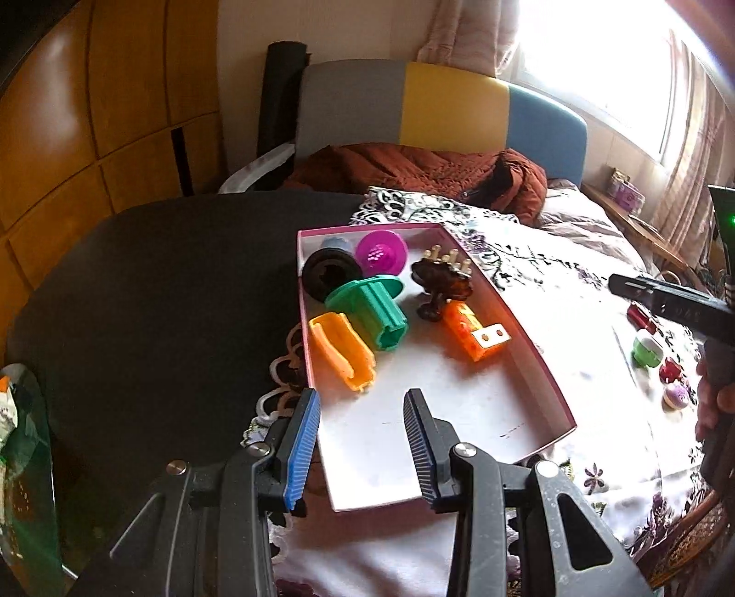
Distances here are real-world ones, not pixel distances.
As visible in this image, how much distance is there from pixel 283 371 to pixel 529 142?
1.09m

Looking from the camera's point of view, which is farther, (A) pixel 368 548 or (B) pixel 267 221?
(B) pixel 267 221

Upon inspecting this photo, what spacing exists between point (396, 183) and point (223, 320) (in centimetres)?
54.7

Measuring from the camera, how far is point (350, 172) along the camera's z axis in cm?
68.4

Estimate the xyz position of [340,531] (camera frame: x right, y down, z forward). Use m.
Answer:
(-0.013, 0.134, 0.144)

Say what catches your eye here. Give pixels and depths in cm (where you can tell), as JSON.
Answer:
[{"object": "black ring", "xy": [329, 276]}, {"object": "green-white case", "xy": [648, 352]}, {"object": "pink-rimmed tray", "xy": [542, 370], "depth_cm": 20.4}, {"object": "magenta cup", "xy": [381, 253], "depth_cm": 30.0}, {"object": "dark round table", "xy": [161, 294], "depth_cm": 29.2}, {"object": "orange clip", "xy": [342, 352], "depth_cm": 21.8}]

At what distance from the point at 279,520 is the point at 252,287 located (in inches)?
9.43

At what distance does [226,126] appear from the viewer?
1.06 m

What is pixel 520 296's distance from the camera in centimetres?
30.9

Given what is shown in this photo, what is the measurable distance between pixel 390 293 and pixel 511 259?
0.23 meters

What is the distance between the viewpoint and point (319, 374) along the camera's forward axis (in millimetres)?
224

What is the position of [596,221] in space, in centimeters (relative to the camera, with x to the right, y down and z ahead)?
(65.5, -27.8, 54.9)

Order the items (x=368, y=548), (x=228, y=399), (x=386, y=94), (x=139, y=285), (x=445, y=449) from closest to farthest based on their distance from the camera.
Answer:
(x=445, y=449) → (x=368, y=548) → (x=228, y=399) → (x=139, y=285) → (x=386, y=94)

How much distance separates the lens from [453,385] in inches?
8.75

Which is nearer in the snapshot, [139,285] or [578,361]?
[578,361]

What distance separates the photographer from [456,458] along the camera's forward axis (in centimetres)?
7.4

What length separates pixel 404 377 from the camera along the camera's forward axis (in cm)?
22.6

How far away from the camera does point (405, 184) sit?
631 mm
